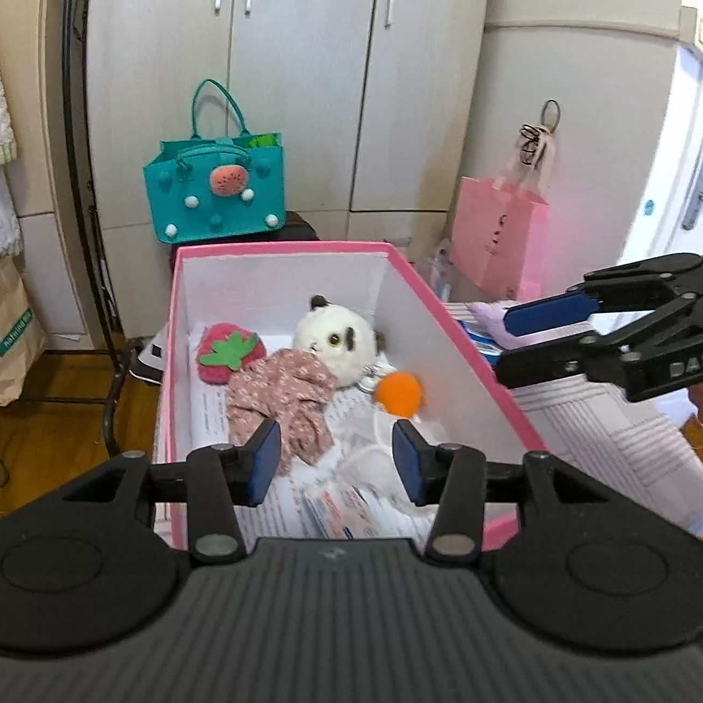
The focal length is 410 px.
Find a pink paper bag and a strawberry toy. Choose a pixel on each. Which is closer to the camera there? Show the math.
Pink paper bag: pixel (499, 223), depth ≈ 90.4 cm
Strawberry toy: pixel (229, 347), depth ≈ 34.9 cm
Depths: 34.9 < 90.4
Closer: strawberry toy
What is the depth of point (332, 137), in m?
0.984
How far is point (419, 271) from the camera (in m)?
1.275
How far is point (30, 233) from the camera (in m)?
0.947
